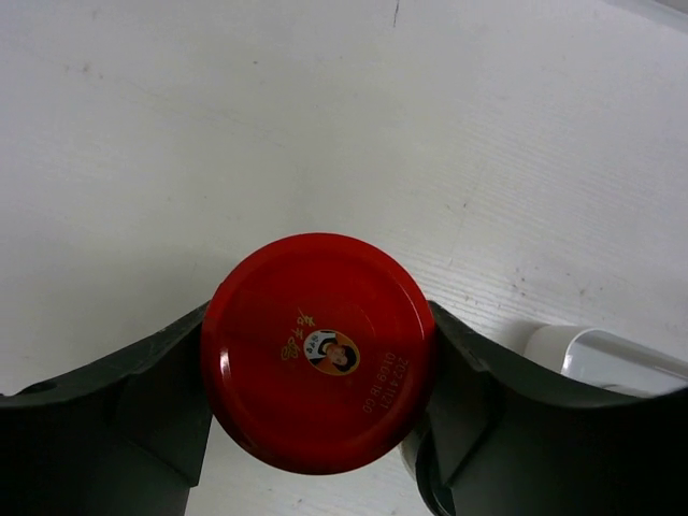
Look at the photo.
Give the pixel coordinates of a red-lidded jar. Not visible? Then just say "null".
(319, 353)

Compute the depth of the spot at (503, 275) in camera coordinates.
10.2 inches.

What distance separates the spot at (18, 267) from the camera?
9.4 inches.

